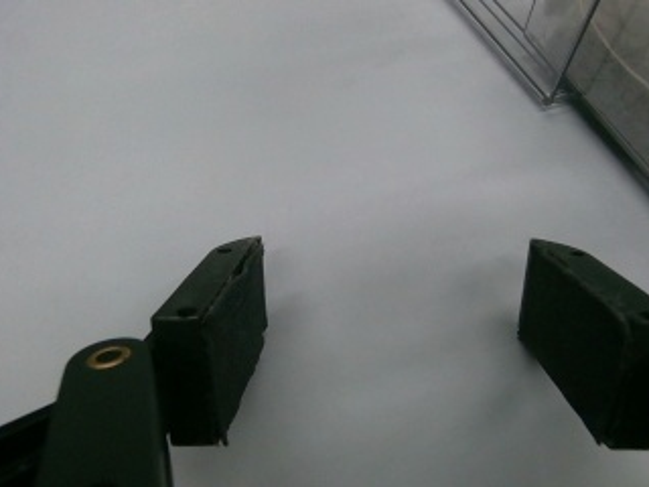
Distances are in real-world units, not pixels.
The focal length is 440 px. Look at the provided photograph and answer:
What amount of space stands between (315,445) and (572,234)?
8.3cm

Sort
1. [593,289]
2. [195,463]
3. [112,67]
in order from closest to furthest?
1. [593,289]
2. [195,463]
3. [112,67]

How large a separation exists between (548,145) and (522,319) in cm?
6.5

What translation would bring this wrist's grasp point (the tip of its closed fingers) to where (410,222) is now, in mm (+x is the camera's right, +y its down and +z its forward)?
(8, -14, 11)

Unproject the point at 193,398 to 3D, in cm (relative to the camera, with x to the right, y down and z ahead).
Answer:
(-2.0, 2.3, 6.8)

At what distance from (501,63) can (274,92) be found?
3.21 inches

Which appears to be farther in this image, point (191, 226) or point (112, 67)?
point (112, 67)

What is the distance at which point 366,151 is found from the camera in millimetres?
138

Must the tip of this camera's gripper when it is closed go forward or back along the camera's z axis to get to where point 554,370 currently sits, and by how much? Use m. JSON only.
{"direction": "back", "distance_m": 0.034}

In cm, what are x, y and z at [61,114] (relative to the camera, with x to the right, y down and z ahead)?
(-8.9, -4.4, 15.5)

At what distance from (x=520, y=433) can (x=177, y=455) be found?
0.072m

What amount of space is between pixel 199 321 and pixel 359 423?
0.166 feet

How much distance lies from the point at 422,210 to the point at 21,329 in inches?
4.33

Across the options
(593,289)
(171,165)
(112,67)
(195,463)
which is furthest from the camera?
(112,67)

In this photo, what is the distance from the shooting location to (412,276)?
115mm

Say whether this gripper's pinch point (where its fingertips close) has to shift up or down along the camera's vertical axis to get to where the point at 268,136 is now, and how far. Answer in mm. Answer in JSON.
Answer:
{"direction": "up", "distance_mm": 42}

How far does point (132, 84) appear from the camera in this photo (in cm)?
16.0

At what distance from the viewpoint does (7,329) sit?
4.56 inches

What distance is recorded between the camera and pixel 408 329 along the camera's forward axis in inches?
4.24

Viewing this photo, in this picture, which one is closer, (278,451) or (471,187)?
(278,451)

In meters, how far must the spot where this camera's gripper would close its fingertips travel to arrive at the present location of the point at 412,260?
0.009

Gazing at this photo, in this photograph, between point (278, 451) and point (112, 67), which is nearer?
point (278, 451)

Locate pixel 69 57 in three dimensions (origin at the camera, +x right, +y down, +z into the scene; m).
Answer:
(-0.095, -0.070, 0.170)

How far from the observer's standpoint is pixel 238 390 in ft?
0.254

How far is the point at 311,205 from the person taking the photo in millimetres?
128

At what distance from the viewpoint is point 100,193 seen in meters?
0.136

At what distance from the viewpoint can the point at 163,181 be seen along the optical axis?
0.137 meters
